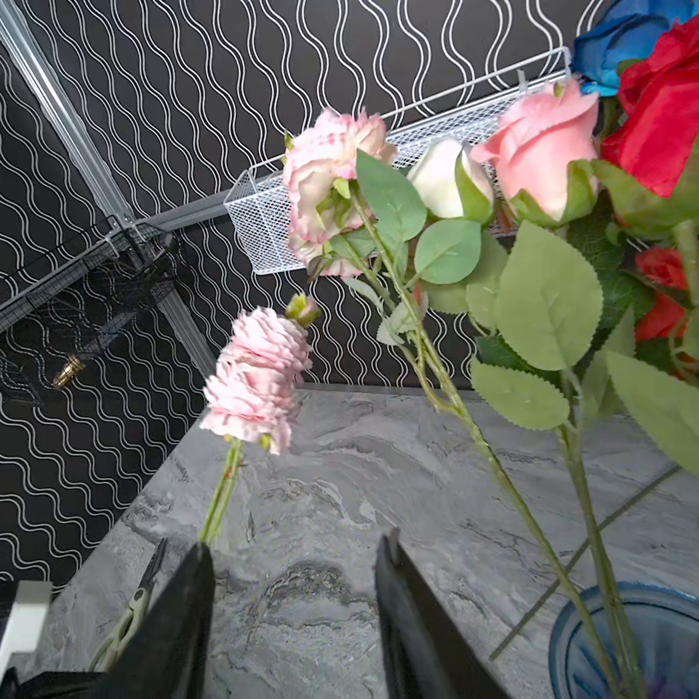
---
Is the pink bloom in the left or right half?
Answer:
right
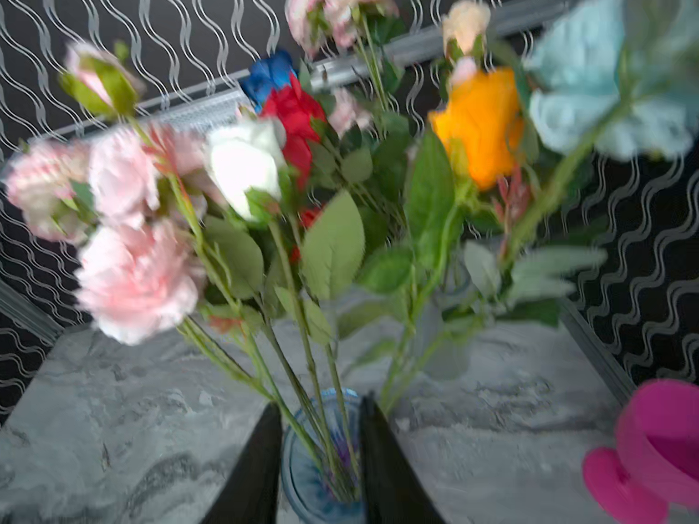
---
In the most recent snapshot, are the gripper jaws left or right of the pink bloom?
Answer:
right
